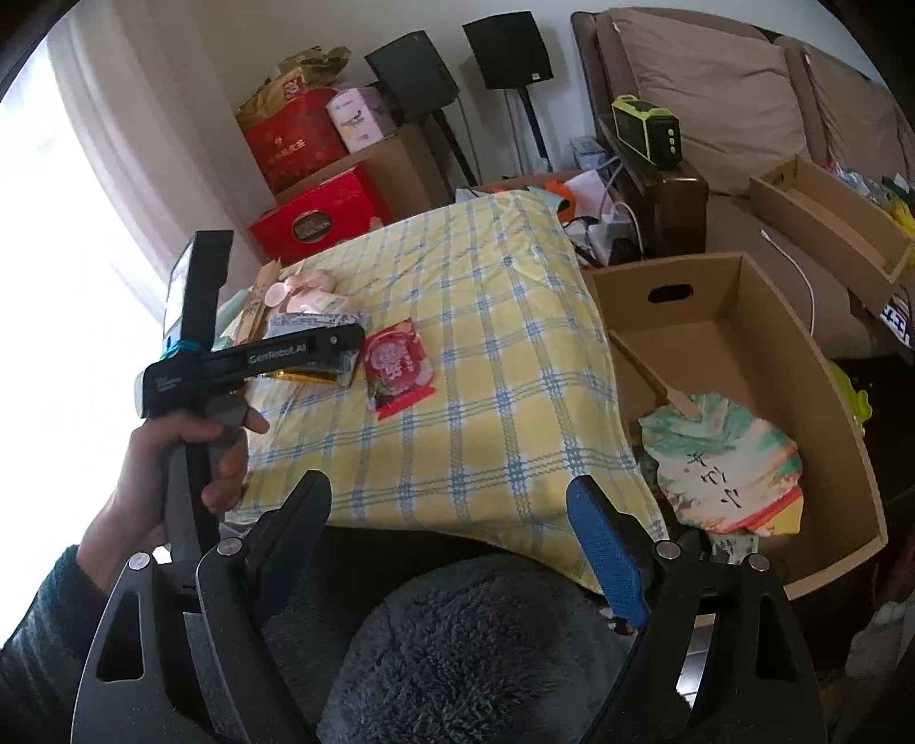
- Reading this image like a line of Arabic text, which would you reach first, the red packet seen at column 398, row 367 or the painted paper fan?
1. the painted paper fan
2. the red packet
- 1
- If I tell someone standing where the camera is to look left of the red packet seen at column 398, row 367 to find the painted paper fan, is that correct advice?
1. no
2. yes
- 1
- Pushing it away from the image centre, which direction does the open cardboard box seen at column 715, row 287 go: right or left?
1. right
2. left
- 1
